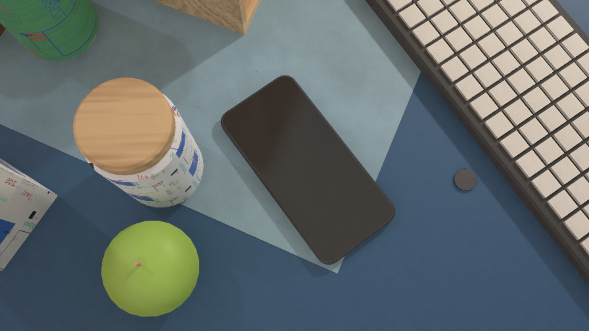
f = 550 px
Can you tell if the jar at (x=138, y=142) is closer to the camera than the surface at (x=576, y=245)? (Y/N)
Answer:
Y
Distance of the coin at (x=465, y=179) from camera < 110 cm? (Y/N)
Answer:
Y
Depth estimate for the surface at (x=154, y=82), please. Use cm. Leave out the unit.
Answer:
45.7
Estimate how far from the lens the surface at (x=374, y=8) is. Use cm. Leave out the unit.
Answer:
46.9
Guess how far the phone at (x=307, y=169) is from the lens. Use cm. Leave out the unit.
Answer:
43.1
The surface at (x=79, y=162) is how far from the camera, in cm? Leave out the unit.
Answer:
44.0
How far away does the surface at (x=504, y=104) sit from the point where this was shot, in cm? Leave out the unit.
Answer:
43.9
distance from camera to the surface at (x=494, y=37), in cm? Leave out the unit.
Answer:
45.1
